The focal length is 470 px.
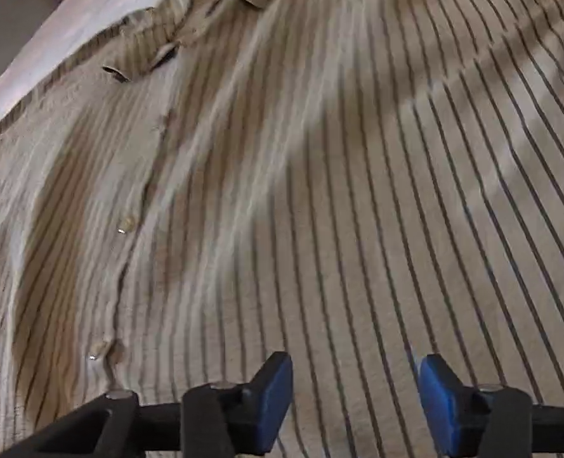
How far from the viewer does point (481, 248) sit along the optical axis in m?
0.213

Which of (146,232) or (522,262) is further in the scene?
(146,232)

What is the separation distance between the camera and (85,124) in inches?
19.31

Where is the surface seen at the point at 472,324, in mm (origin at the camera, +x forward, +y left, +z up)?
(195, -84, -43)

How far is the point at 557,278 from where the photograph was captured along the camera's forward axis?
0.186m

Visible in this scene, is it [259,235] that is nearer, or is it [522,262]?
[522,262]

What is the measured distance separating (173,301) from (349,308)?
11.4 centimetres

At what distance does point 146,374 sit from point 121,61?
0.370 meters

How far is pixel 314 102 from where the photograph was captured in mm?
330

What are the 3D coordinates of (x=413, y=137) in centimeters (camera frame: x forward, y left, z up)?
(27.3, -7.8, 5.6)

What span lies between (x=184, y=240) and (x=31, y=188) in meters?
0.285

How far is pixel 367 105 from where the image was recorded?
30.7 centimetres

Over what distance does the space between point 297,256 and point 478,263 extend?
9.8cm

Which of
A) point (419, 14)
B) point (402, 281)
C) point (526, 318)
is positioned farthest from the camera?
point (419, 14)

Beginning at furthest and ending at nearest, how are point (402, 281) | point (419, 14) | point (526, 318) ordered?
point (419, 14) > point (402, 281) > point (526, 318)

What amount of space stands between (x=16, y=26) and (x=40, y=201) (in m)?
1.883

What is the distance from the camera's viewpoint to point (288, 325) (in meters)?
0.238

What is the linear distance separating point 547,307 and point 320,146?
0.174 m

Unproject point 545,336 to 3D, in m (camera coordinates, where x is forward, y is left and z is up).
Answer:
(0.175, -0.111, -0.046)

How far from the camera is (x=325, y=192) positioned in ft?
0.909

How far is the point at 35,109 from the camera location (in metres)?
0.614

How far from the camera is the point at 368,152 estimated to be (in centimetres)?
28.2

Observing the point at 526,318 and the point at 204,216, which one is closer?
the point at 526,318
